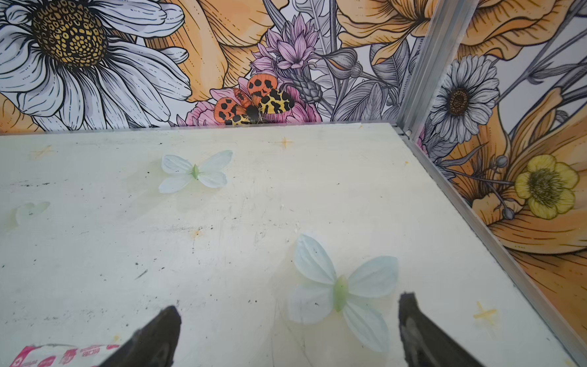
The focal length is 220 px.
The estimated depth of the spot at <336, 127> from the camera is 39.5 centimetres.
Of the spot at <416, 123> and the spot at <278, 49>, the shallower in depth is the spot at <278, 49>.
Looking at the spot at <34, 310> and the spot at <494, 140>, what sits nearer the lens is the spot at <34, 310>.
